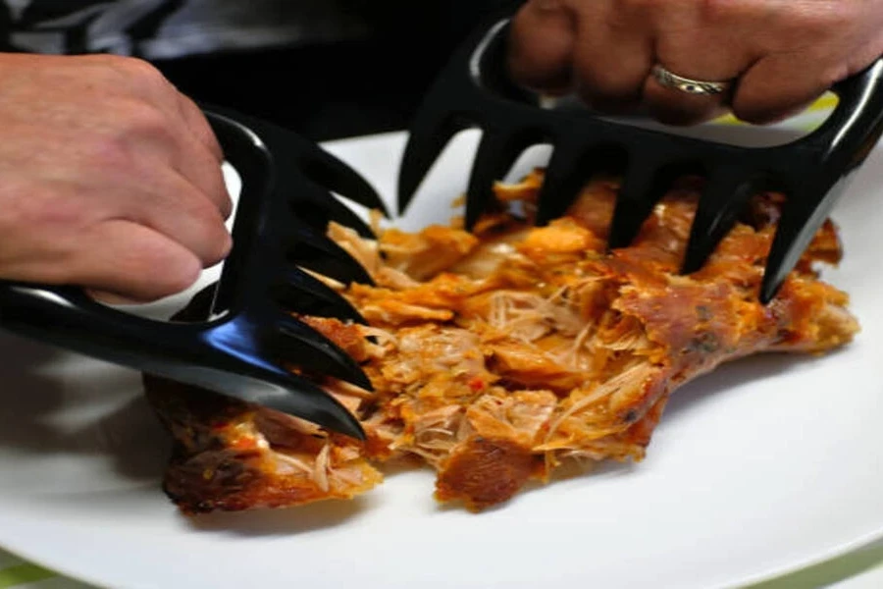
the shredded meat camera distance (cm)	45.1
max dimension of the gold ring (cm)	2.1
the shredded meat overall length (cm)	17.4
the gold ring depth value (cm)	49.1
